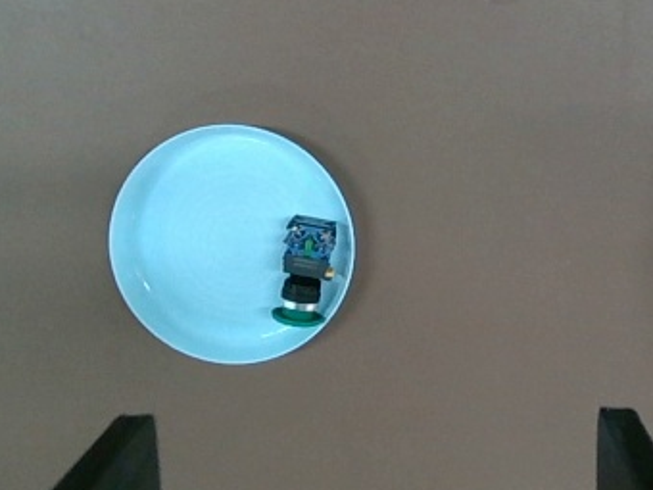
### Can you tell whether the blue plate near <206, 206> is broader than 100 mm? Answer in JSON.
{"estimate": true}

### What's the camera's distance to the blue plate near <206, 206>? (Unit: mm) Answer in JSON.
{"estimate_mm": 570}

